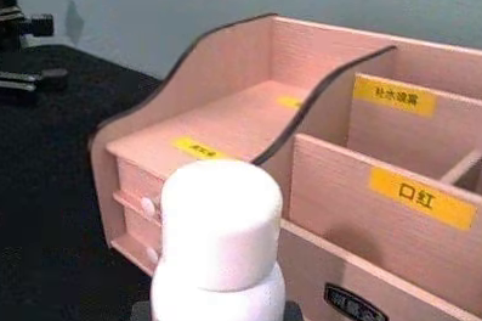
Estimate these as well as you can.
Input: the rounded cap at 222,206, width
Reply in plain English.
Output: The width across the rounded cap at 222,206 works out to 0.030 m.
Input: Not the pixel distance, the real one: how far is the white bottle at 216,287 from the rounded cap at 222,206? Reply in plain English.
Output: Between the white bottle at 216,287 and the rounded cap at 222,206, the distance is 0.023 m.
